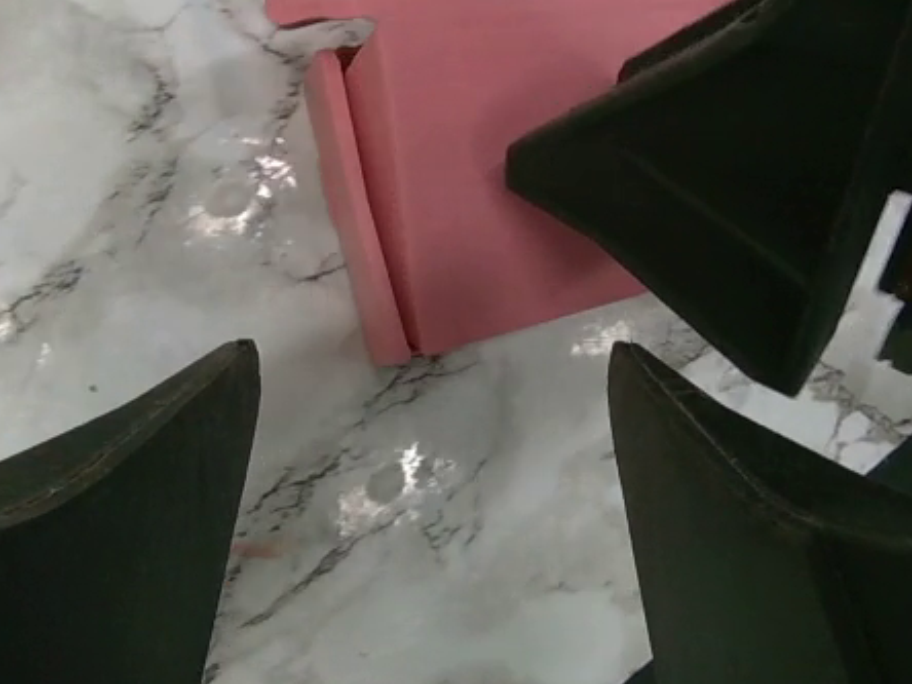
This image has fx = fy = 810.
- Determine the left-right offset of the pink paper box at 512,17 from the fingertips. (Unit: metres)
- 0.018 metres to the right
- Teleop check — nudging the hand 0.2 metres forward, would it still be short of the pink paper box at 512,17? Yes or no?
- No
